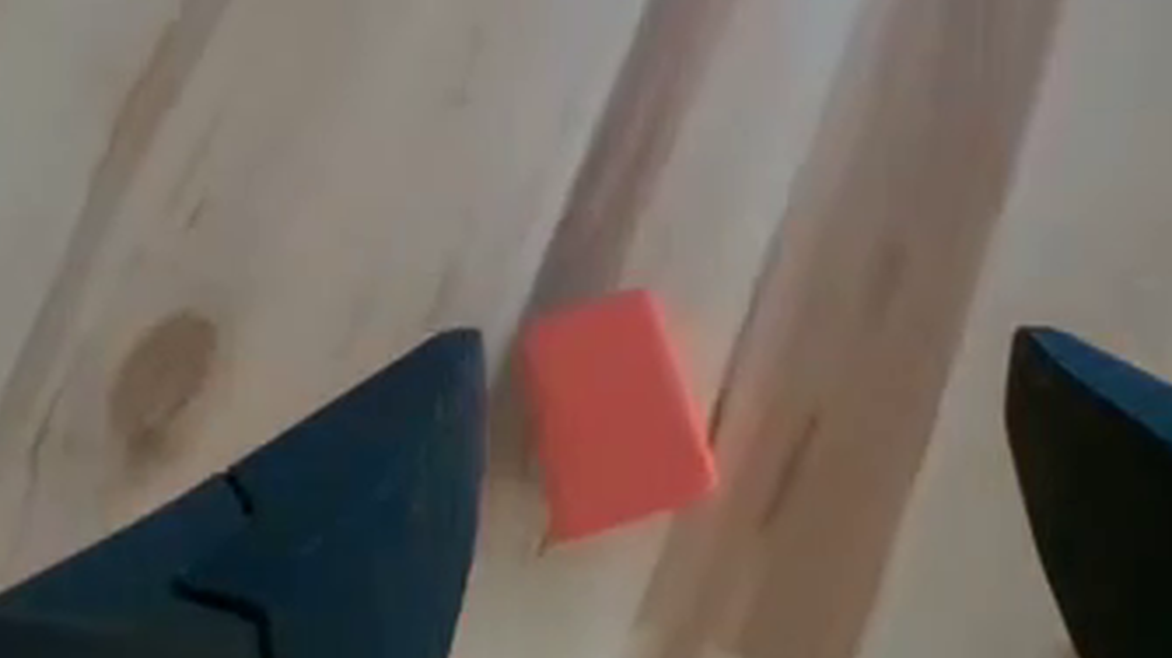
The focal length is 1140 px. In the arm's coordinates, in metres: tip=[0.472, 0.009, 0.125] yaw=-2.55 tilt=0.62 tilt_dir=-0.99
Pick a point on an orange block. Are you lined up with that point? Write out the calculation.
Orange block: at (624, 456)
Spot straight below the gripper: (705, 428)
Error right in the picture ≈ -0.016 m
Error up in the picture ≈ -0.005 m
Picture right, in the arm's axes = (cos(yaw), sin(yaw)) = (cos(-2.55), sin(-2.55)) = (-0.830, -0.558)
Picture up, in the arm's axes = (-sin(yaw), cos(yaw)) = (0.558, -0.830)
Move = error right * picture right + error up * picture up = -0.016 * (-0.830, -0.558) + (-0.005) * (0.558, -0.830) = (0.010, 0.013) m
Target = tip + move = (0.472, 0.009) + (0.010, 0.013) = (0.482, 0.022) m
Length of the move = sqrt(0.010^2 + 0.013^2) = 0.016 m
Lined up (within 0.02 m)? 0.016 < 0.02, so yes
